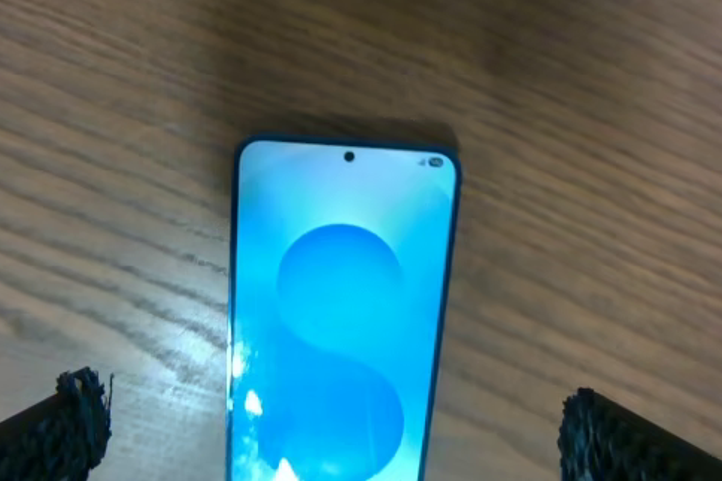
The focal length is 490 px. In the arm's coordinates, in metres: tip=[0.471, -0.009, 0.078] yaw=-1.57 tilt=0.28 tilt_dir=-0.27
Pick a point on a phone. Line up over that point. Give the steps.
Phone: pixel (345, 203)
Spot straight below the gripper: (314, 306)
Gap right in the image ≈ 0.010 m
Gap up in the image ≈ 0.035 m
Image right, in the arm's axes = (cos(yaw), sin(yaw)) = (cos(-1.57), sin(-1.57)) = (0.001, -1.000)
Image up, in the arm's axes = (-sin(yaw), cos(yaw)) = (1.000, 0.001)
Move = gap right × image right + gap up × image up = 0.010 × (0.001, -1.000) + 0.035 × (1.000, 0.001) = (0.035, -0.010) m
New position = tip + move = (0.471, -0.009) + (0.035, -0.010) = (0.506, -0.019) m
Distance to move = √(0.035² + (-0.010)²) = 0.036 m
Lined up before moving (within 0.02 m)? 0.036 ≥ 0.02, so no
